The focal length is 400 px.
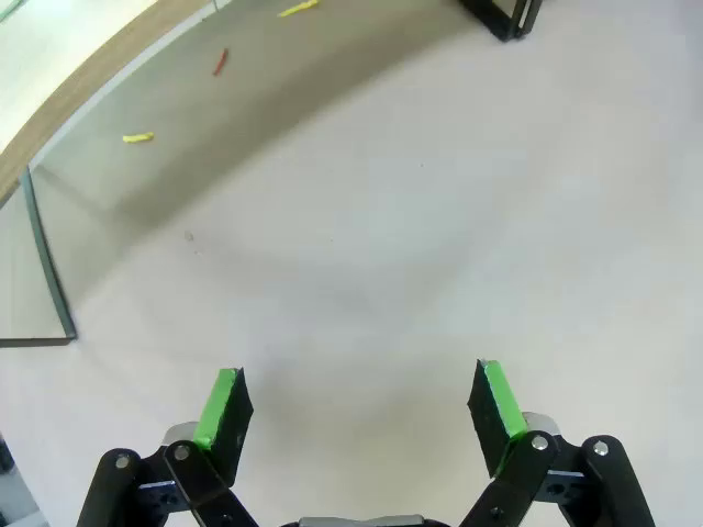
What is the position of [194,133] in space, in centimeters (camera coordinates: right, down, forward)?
(-11.2, -9.8, 26.0)

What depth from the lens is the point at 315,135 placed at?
9.78 inches

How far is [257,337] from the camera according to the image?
242 mm

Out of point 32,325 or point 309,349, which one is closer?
point 309,349

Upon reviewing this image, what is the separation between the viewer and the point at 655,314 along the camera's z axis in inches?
8.37

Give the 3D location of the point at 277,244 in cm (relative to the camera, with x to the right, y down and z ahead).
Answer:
(-4.7, -1.6, 24.5)

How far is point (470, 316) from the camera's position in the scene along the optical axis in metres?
0.23

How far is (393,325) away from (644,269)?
0.570 feet

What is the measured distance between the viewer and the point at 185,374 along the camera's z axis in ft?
0.81

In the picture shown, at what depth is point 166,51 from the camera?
0.893 feet

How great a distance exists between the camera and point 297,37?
25.7cm

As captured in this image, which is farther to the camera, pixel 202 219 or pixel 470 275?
pixel 202 219

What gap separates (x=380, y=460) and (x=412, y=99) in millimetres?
231

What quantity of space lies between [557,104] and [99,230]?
1.133ft

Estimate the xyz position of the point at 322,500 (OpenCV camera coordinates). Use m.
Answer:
(-0.019, 0.149, 0.229)

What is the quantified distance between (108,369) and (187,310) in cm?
8.7

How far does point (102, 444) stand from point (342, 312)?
0.22 metres

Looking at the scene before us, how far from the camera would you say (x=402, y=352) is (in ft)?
0.76

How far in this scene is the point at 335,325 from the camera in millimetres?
237

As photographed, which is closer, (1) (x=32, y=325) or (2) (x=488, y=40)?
(2) (x=488, y=40)

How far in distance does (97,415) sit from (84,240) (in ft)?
0.45
